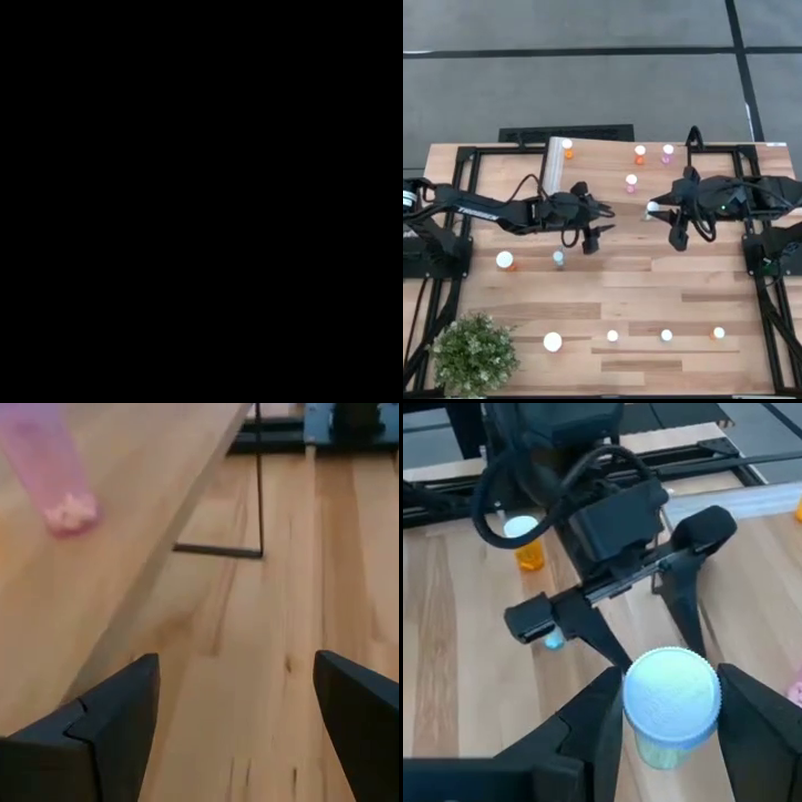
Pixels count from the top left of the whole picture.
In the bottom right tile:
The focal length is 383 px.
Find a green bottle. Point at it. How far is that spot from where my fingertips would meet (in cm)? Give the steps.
Where the fingertips would meet: pixel (667, 682), depth ≈ 10.9 cm
Green bottle: pixel (669, 708), depth ≈ 9.3 cm
Forward = object depth - fingertip depth = 9.3 - 10.9 = -1.6 cm
Right of the fingertips ≈ -0.1 cm
Down from the fingertips ≈ 0.4 cm
Distance = sqrt(forward^2 + right^2 + down^2) = sqrt((-1.6)^2 + (-0.1)^2 + 0.4^2) = 1.7 cm
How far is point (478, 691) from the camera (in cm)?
42.6
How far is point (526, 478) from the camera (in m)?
0.28
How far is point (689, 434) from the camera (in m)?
0.74
